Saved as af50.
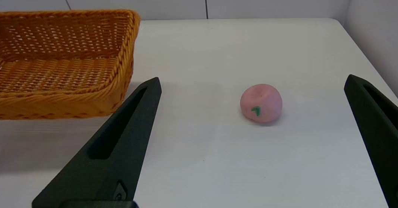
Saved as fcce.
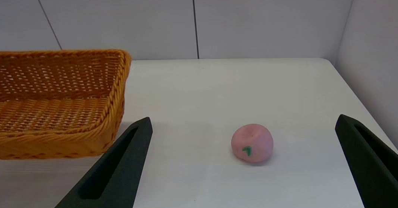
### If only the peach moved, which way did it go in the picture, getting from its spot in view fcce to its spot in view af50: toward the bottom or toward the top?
toward the top

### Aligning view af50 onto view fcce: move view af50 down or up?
down

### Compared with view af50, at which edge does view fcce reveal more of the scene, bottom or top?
top

